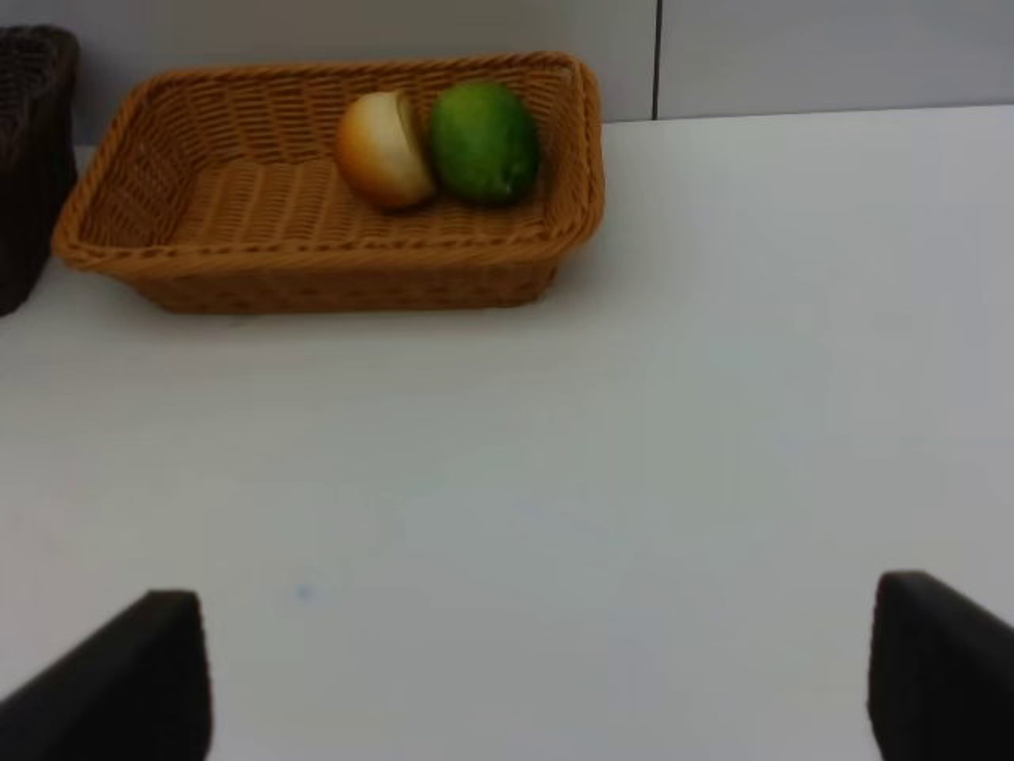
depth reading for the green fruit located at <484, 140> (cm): 52.2
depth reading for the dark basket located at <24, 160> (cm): 50.4
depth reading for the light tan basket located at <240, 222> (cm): 56.9
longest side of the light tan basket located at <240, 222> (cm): 27.9
